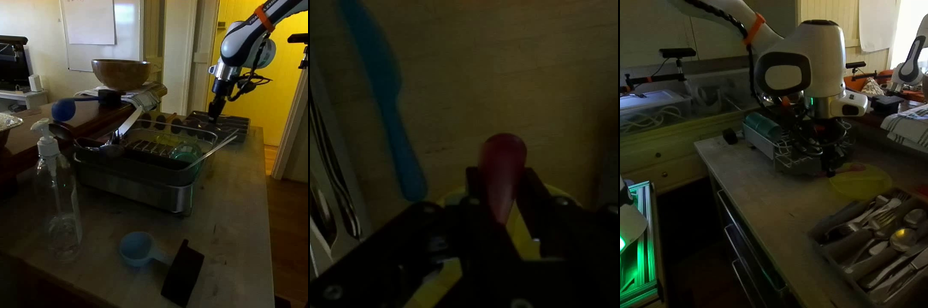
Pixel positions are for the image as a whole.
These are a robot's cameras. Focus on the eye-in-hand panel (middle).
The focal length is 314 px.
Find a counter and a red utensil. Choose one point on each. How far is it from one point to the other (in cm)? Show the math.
Counter: at (465, 86), depth ≈ 23.9 cm
Red utensil: at (504, 147), depth ≈ 15.4 cm
Difference in the image plane ≈ 5.1 cm
Depth difference = 23.9 - 15.4 = 8.5 cm
Total distance = √(difference in the image plane² + depth difference²) = √(5.1² + 8.5²) = 9.9 cm
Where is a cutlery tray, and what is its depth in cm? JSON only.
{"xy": [332, 124], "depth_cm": 20.2}
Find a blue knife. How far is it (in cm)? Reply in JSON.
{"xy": [383, 81], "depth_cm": 23.2}
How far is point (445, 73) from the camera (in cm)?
23.4
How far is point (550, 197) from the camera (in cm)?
13.1
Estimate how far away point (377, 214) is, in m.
0.287
